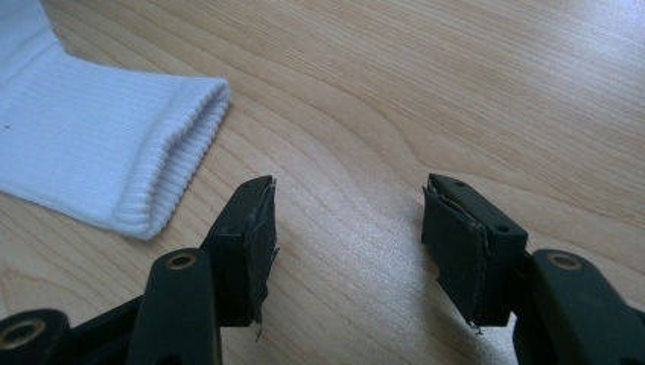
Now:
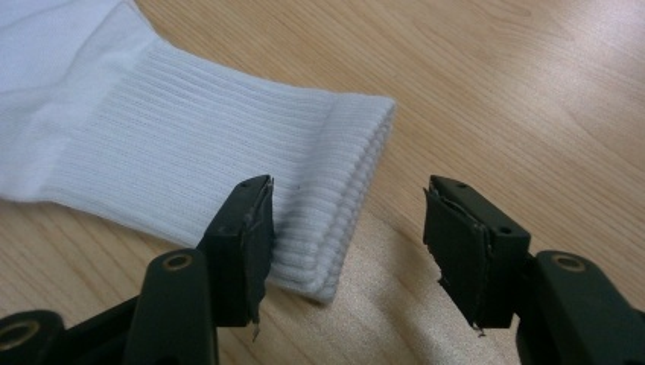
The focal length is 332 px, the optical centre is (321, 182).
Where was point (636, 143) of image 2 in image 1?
out of view
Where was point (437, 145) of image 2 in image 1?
[373, 23]
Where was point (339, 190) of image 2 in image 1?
moved
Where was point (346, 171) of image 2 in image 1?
moved
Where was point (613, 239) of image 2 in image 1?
[533, 69]
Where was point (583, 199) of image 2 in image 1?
[507, 44]
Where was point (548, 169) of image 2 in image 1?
[475, 26]
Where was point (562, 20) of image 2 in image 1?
out of view
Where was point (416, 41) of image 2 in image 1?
out of view
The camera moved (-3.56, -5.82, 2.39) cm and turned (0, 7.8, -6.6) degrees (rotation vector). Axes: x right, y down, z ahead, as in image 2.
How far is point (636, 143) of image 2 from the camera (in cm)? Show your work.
Match in image 1: out of view, so can't triangulate
Depth: about 14.2 cm
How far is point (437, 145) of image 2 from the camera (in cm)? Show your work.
Match in image 1: (373, 23)
Lens distortion: small
With the camera's turn undone = (373, 23) rotated by (0, -7.8, 6.6) degrees = (345, 30)
Parallax in y = 30 - 145 = -115 px
Pixels from centre = 30 - 182 = -152 px
Depth = (focal length * move down - pixels from centre * move ahead) / parallax = (332 * (-5.82) - (-152) * 2.39) / (-115) = (-1932.24 - (-363.28)) / (-115) = -1568.96 / (-115) = 13.6 cm
